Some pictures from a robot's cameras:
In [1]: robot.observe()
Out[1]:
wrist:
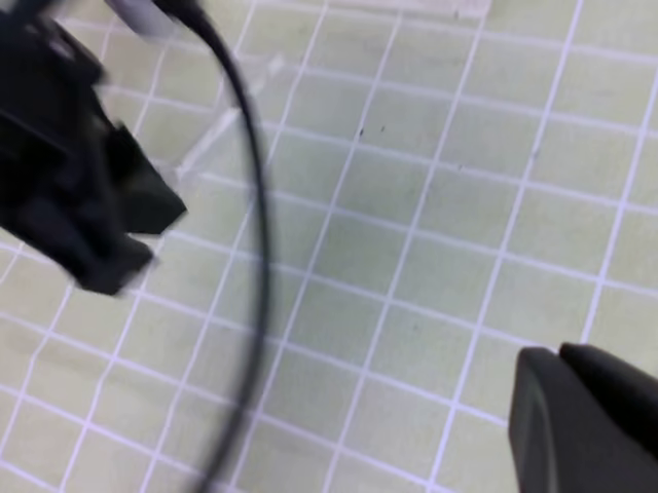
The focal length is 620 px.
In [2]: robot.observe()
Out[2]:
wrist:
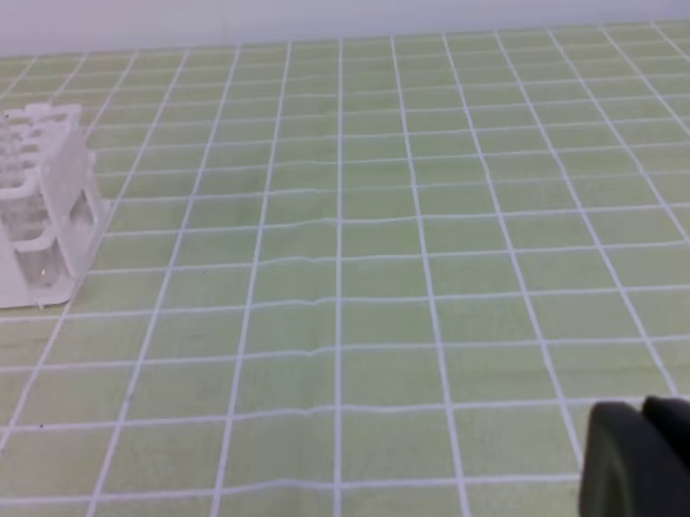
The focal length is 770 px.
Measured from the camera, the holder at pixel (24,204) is thirty-eight centimetres away.
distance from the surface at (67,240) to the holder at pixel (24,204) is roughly three centimetres
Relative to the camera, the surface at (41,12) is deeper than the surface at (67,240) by thirty-three centimetres.
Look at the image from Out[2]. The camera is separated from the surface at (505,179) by forty-nine centimetres.
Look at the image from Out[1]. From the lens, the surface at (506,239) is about thirty-two centimetres away.
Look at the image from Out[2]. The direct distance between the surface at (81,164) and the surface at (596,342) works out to twenty-nine centimetres.
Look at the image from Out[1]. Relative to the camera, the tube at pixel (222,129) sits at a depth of thirty-eight centimetres.
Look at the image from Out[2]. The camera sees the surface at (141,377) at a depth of thirty-five centimetres.
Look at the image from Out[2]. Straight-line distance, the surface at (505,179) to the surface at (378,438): twenty-three centimetres.
